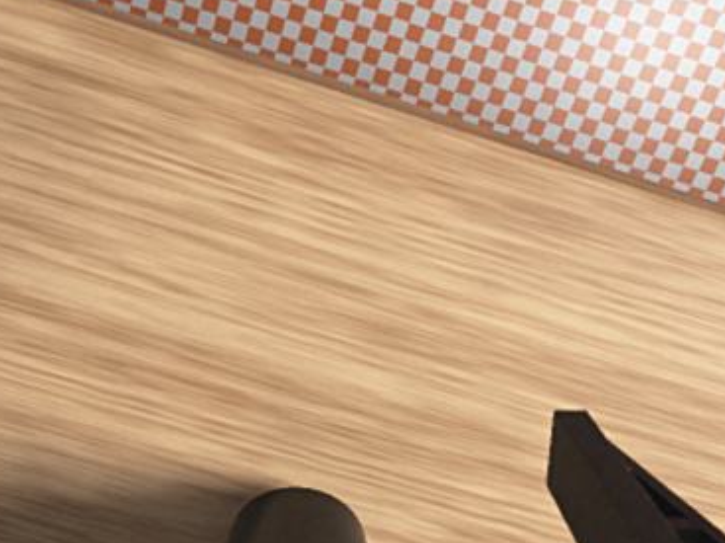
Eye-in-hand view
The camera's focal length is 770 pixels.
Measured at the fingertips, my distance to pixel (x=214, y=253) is 11.7 cm.
